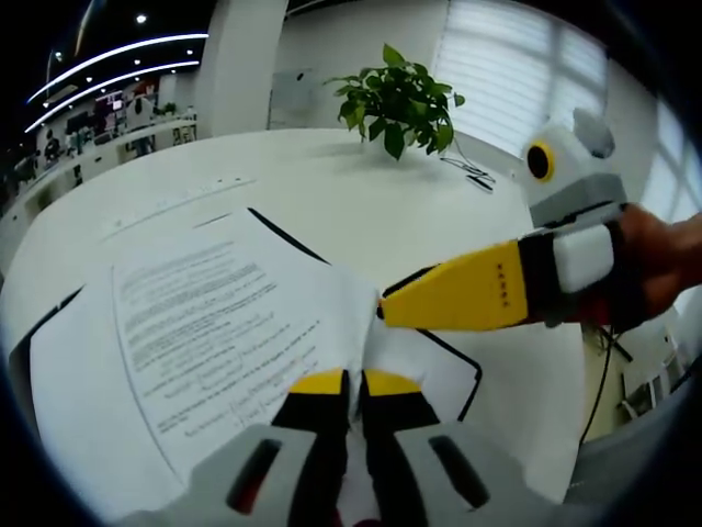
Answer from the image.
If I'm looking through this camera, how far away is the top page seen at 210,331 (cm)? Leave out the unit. 13.1
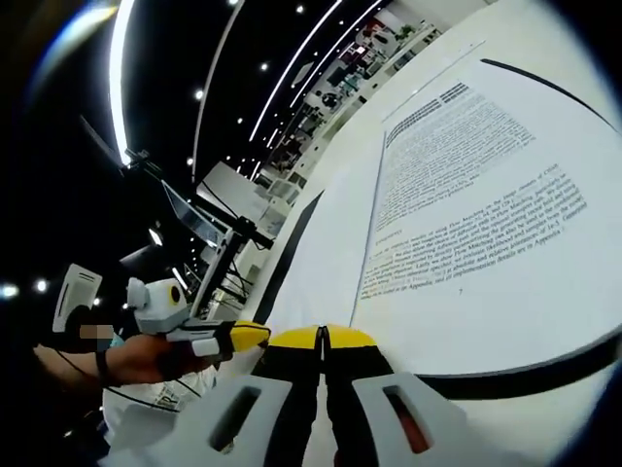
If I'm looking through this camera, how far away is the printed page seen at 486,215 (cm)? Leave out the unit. 6.9
